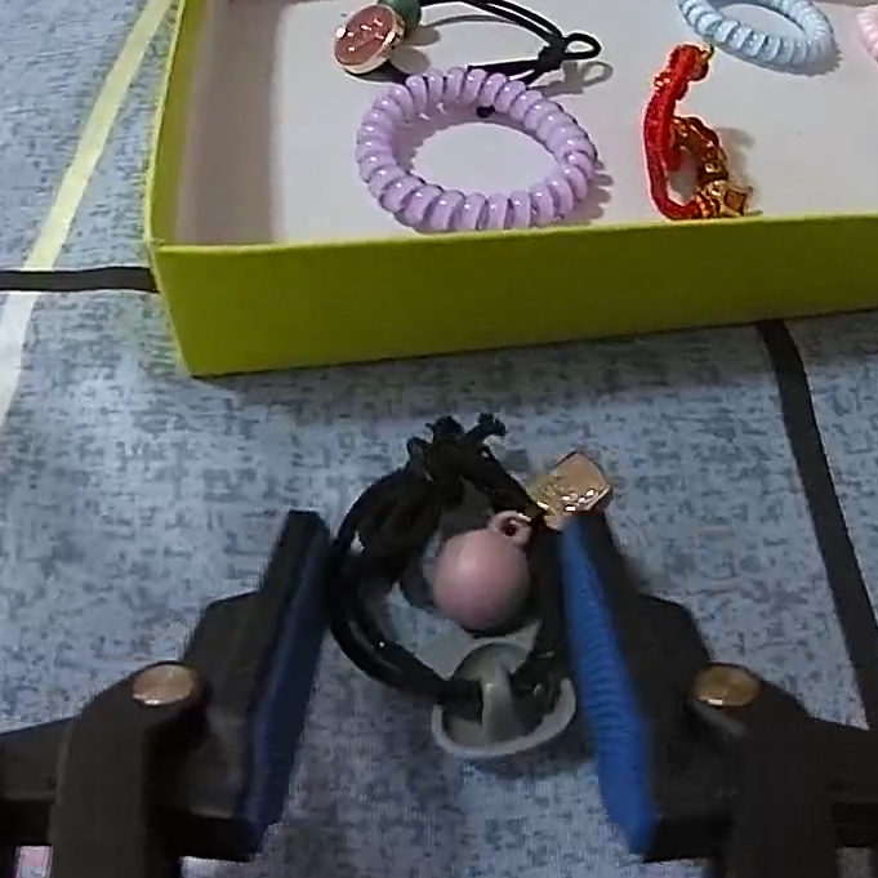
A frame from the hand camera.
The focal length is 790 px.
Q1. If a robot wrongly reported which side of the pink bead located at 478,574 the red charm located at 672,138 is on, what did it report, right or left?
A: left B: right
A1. A

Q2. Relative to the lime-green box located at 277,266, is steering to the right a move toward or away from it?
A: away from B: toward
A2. A

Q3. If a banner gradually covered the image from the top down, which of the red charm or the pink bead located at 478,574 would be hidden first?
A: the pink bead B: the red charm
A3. B

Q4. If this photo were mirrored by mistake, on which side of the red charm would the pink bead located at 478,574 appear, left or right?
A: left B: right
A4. B

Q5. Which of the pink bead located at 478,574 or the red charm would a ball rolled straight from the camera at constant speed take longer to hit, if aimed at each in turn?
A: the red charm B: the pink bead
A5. A

